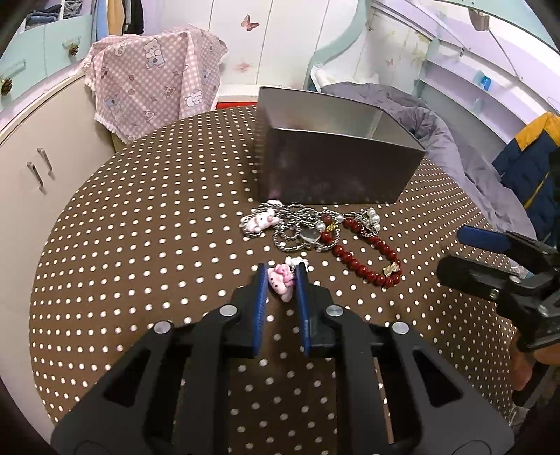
the surface at (450, 267) distance from viewpoint: 89 millimetres
depth of the surface at (428, 79): 1374 millimetres
deeper of the surface at (245, 41) and the surface at (115, 249): the surface at (245, 41)
depth separation the surface at (425, 281) to the surface at (221, 73): 1116 millimetres
viewer distance to the surface at (458, 163): 649 millimetres
